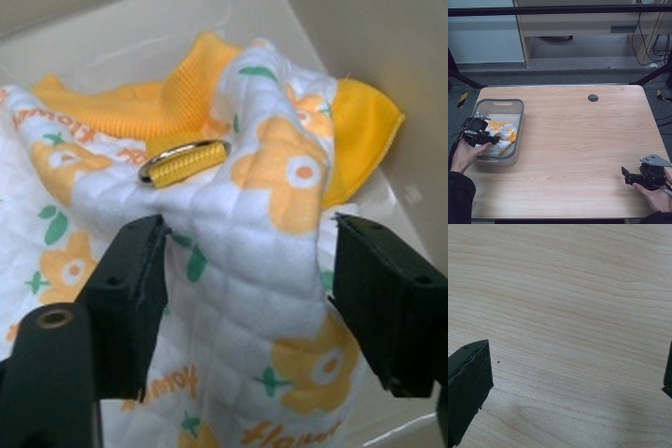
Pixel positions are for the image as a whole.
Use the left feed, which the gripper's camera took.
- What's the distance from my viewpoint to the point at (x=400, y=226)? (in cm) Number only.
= 18.2
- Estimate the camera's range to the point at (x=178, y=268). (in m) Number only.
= 0.107
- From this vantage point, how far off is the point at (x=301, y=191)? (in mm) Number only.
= 87
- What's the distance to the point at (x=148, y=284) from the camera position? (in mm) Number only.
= 77
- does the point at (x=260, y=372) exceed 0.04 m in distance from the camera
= yes
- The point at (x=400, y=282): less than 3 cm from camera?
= no
